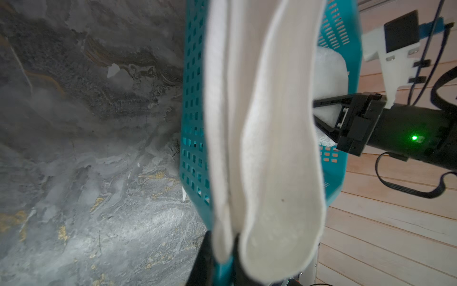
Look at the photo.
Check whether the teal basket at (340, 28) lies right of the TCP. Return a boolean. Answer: True
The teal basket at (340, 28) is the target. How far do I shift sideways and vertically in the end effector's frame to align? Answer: 17.6 centimeters right; 12.9 centimeters up.
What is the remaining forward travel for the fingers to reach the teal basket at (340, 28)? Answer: About 22.1 centimeters.
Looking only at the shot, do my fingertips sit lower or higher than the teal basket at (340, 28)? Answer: Lower.
